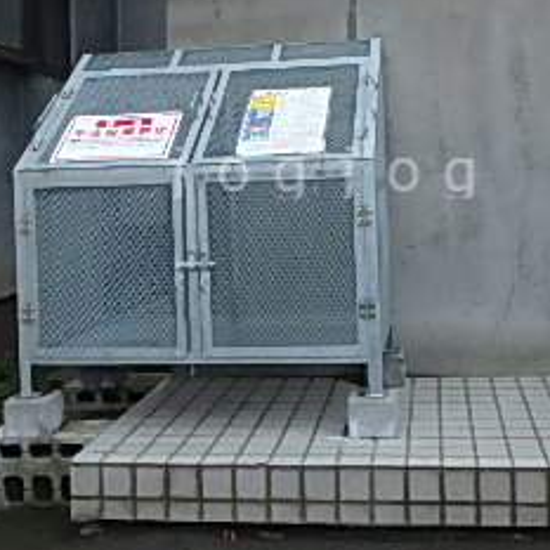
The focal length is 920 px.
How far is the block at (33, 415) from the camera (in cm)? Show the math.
Opposite edges: (2, 415), (65, 415)
Real span ≈ 22.8 cm
Span in the image = 65 - 2 = 63 px
Depth = focal length × real span / span in the image = 920 × 22.8 / 63 = 333.0 cm
